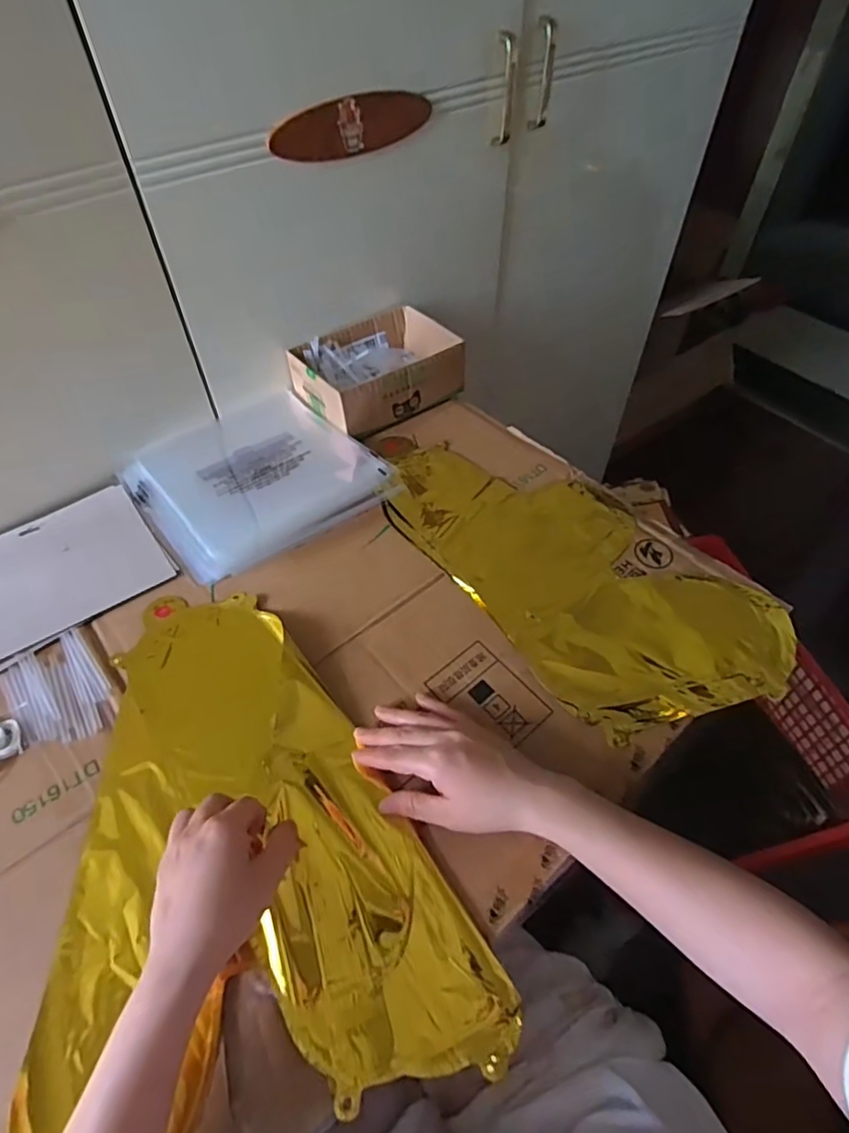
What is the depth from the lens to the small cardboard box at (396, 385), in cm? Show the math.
Edge pixels: (303, 403), (462, 339)
Physical size across the view ≈ 21.7 cm
Size in pixels = √((462 - 303)² + (403 - 339)²) = 171 px
Focal length ≈ 580 px
Distance = focal length · physical size / size in pixels = 580 · 21.7 / 171 = 73.6 cm
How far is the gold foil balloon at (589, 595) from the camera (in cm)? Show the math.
Edge pixels: (400, 457), (774, 700)
Physical size across the view ≈ 44.2 cm
Size in pixels = √((774 - 400)² + (700 - 457)²) = 446 px
Distance = focal length · physical size / size in pixels = 580 · 44.2 / 446 = 57.5 cm
